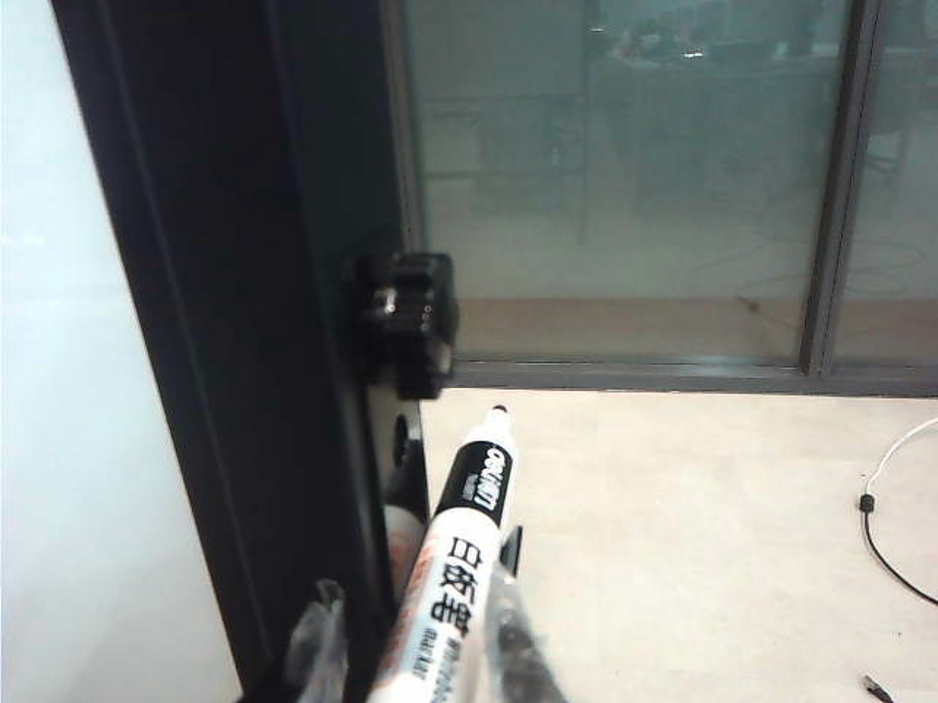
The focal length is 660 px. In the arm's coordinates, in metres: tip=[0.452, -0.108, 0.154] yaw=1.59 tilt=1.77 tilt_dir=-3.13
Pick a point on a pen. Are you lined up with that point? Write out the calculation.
Pen: pixel (466, 541)
Going straight down, the gripper lands at: (418, 649)
Offset right in the image ≈ 0.006 m
Offset up in the image ≈ 0.026 m
Image right, in the arm's axes = (cos(yaw), sin(yaw)) = (cos(1.59), sin(1.59)) = (-0.019, 1.000)
Image up, in the arm's axes = (-sin(yaw), cos(yaw)) = (-1.000, -0.019)
Move = offset right × image right + offset up × image up = 0.006 × (-0.019, 1.000) + 0.026 × (-1.000, -0.019) = (-0.026, 0.006) m
Target = tip + move = (0.452, -0.108) + (-0.026, 0.006) = (0.426, -0.102) m
Length of the move = √((-0.026)² + 0.006²) = 0.027 m
Lined up (within 0.02 m)? 0.027 ≥ 0.02, so no
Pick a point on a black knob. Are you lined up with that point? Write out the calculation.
Black knob: pixel (405, 321)
Going straight down, the gripper lands at: (418, 649)
Offset right in the image ≈ 0.000 m
Offset up in the image ≈ 0.011 m
Image right, in the arm's axes = (cos(yaw), sin(yaw)) = (cos(1.59), sin(1.59)) = (-0.019, 1.000)
Image up, in the arm's axes = (-sin(yaw), cos(yaw)) = (-1.000, -0.019)
Move = offset right × image right + offset up × image up = 0.000 × (-0.019, 1.000) + 0.011 × (-1.000, -0.019) = (-0.011, 0.000) m
Target = tip + move = (0.452, -0.108) + (-0.011, 0.000) = (0.441, -0.108) m
Length of the move = √((-0.011)² + 0.000²) = 0.011 m
Lined up (within 0.02 m)? 0.011 < 0.02, so yes
